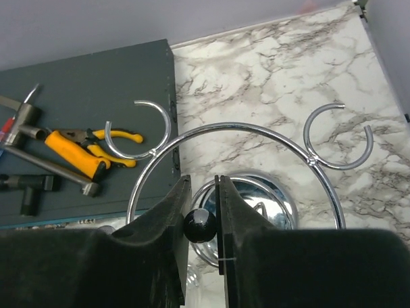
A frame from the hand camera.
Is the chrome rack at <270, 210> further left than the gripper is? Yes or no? No.
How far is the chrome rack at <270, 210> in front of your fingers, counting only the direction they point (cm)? 9.6 cm.
